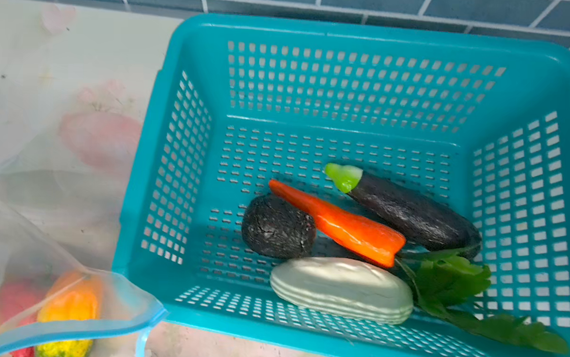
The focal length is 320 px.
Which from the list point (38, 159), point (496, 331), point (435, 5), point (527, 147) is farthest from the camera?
point (435, 5)

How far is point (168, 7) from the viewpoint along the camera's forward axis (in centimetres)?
47.8

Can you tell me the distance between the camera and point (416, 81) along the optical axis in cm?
35.1

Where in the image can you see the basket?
(377, 26)

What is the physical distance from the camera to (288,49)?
332 mm

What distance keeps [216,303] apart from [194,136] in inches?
6.70

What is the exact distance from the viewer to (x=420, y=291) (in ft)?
1.004

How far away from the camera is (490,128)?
36.6 cm

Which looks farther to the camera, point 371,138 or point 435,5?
point 435,5

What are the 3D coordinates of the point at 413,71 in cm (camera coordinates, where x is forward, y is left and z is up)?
(34.3, -11.5, 9.0)

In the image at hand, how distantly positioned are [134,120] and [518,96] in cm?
39.7

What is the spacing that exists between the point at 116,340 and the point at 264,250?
18.3 centimetres

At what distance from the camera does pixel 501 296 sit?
1.039ft

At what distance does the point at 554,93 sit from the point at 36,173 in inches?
20.85

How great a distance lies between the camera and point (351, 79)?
354 mm

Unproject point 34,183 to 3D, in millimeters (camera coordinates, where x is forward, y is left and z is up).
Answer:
(348, 311, -4)

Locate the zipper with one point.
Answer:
(40,327)

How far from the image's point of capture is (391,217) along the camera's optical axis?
0.324 meters

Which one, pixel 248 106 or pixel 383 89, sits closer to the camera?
pixel 383 89
